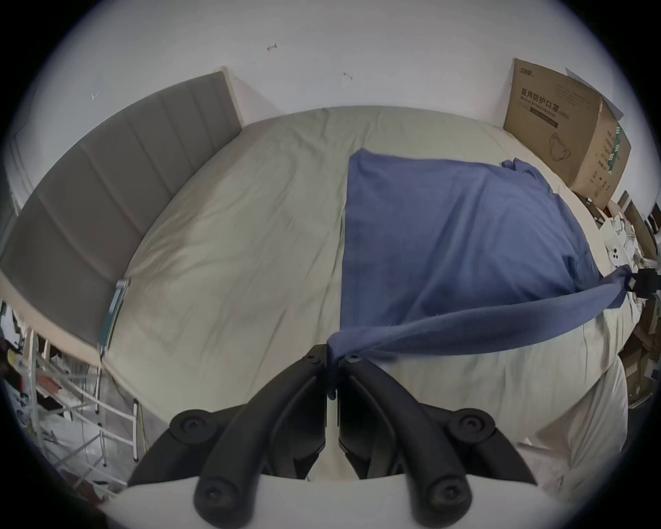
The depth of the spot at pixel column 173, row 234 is 35 cm.
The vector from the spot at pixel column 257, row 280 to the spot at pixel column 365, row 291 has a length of 14 cm.
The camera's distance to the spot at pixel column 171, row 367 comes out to 18 cm.
